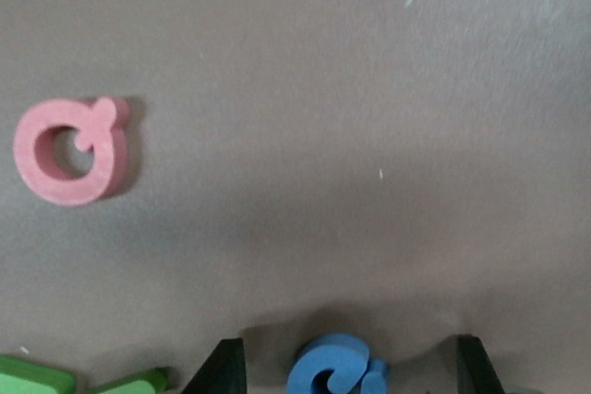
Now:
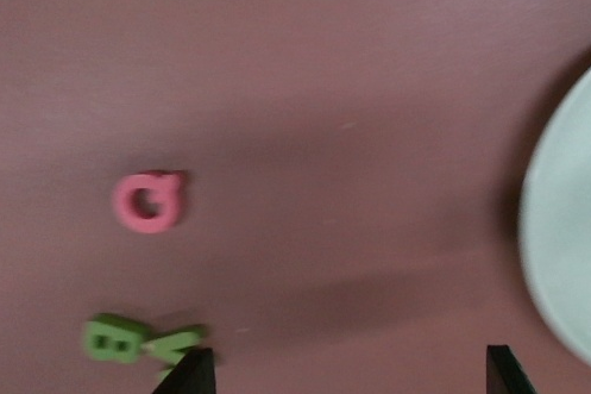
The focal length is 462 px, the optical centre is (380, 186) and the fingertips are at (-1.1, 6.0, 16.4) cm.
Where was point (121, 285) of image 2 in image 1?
[31, 302]
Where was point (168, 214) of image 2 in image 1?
[104, 174]
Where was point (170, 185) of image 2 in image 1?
[108, 119]
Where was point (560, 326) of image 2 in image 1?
out of view
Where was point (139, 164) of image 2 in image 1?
[59, 89]
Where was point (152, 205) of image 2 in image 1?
[79, 157]
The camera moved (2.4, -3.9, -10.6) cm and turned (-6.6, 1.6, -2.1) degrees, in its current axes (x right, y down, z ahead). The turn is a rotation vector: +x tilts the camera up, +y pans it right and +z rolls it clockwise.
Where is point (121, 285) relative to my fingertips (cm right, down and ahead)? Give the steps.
In image 1: (31, 302)
Lens distortion: small
Corrected for the turn = (31, 302) rotated by (6.6, -1.6, 2.1) degrees = (15, 236)
Parallax in x = 15 − 121 = -106 px
Pixels from centre = 15 − 380 = -365 px
Depth = (focal length × move right − pixels from centre × move ahead) / parallax = (462 × 2.4 − (-365) × (-10.6)) / (-106) = (1108.8 − 3869) / (-106) = -2760.2 / (-106) = 26.0 cm
Right of the camera = (x − centre x) × depth / focal length = (121 − 380) × 26.0 / 462 = -14.6 cm
Down from the camera = (y − centre y) × depth / focal length = (285 − 186) × 26.0 / 462 = 5.6 cm
Offset = (right, down, depth) − fingertips = (-14.6, 5.6, 26.0) − (-1.1, 6.0, 16.4) = (-13.5, -0.4, 9.6) cm
Would the fingertips close on that exact spot? no
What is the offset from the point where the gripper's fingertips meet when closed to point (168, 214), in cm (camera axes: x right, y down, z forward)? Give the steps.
In image 1: (104, 174)
Lens distortion: small
Corrected for the turn = (104, 174) rotated by (6.6, -1.6, 2.1) degrees = (85, 109)
Parallax in y = 109 − 214 = -105 px
Pixels from centre = 109 − 186 = -77 px
Depth = (focal length × move down − pixels from centre × move ahead) / parallax = (462 × (-3.9) − (-77) × (-10.6)) / (-105) = (-1801.8 − 816.2) / (-105) = -2618 / (-105) = 24.9 cm
Right of the camera = (x − centre x) × depth / focal length = (168 − 380) × 24.9 / 462 = -11.4 cm
Down from the camera = (y − centre y) × depth / focal length = (214 − 186) × 24.9 / 462 = 1.5 cm
Offset = (right, down, depth) − fingertips = (-11.4, 1.5, 24.9) − (-1.1, 6.0, 16.4) = (-10.3, -4.5, 8.5) cm
Would the fingertips close on that exact spot? no
